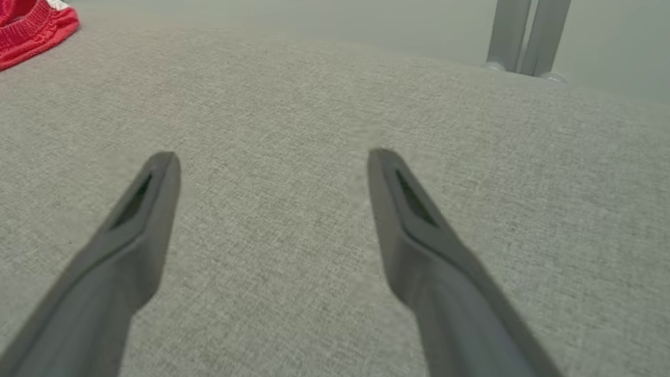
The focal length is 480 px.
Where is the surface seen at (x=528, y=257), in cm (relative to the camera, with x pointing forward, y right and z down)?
(19.7, 7.2, 2.5)

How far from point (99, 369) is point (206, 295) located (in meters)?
0.115

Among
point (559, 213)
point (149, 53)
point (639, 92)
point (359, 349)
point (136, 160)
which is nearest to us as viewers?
point (359, 349)

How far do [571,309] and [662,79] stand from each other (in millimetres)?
501

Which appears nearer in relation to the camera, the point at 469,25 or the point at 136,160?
the point at 136,160

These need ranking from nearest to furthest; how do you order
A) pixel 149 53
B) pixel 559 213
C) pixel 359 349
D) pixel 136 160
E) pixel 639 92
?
pixel 359 349
pixel 559 213
pixel 136 160
pixel 149 53
pixel 639 92

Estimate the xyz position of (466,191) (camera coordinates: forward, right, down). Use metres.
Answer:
(0.226, 0.058, 0.000)

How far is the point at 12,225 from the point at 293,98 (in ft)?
0.556

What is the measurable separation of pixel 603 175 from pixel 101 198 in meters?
0.234

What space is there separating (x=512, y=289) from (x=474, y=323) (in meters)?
0.121

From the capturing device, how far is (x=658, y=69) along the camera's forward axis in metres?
0.559

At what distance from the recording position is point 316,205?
217mm

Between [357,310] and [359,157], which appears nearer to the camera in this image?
[357,310]

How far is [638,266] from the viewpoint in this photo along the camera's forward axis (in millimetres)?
195

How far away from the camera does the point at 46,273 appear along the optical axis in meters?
0.187

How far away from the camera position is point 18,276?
0.608ft

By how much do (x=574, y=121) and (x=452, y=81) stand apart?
0.259ft

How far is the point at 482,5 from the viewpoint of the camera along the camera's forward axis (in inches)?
23.66

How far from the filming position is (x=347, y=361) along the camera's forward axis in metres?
0.164

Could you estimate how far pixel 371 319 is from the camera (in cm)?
17.4

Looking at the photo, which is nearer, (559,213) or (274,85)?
(559,213)

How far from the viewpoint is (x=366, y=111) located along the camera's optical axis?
281 millimetres

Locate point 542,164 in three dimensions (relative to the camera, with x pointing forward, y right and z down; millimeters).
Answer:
(243, 98, -13)
